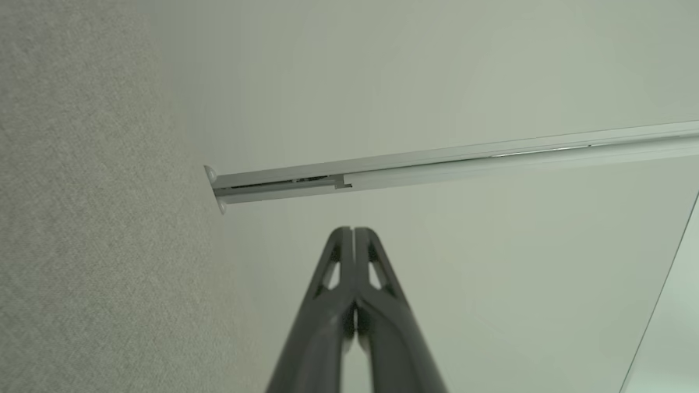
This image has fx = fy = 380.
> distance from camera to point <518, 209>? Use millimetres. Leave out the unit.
817
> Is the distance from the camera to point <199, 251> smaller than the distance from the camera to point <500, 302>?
yep
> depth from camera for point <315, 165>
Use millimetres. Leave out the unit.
734
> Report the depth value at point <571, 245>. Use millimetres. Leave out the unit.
876
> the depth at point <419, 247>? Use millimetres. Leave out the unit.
845
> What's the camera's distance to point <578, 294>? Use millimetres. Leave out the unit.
956
